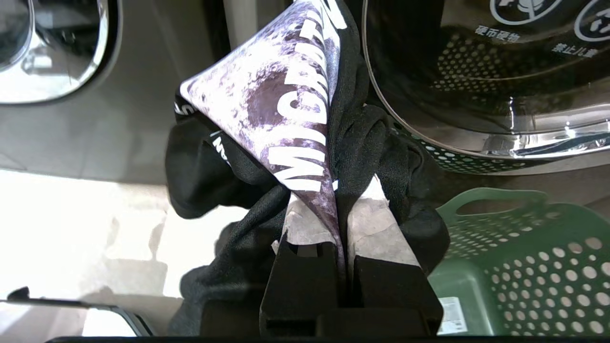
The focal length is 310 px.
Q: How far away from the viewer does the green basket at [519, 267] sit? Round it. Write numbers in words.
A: Fifty-nine centimetres
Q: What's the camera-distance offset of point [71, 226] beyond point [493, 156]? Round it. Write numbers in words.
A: Twenty-six centimetres
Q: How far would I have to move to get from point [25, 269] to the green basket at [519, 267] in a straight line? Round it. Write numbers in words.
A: Ninety-eight centimetres
